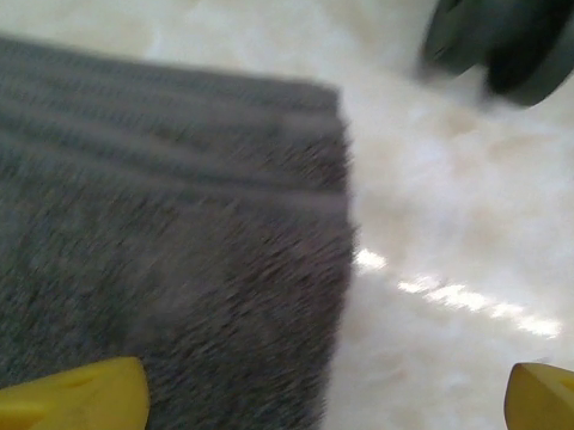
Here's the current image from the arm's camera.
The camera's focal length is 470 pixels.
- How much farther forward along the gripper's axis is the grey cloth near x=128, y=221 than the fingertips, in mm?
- around 80 millimetres
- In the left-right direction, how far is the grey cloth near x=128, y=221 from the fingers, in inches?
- left: 2.8 inches
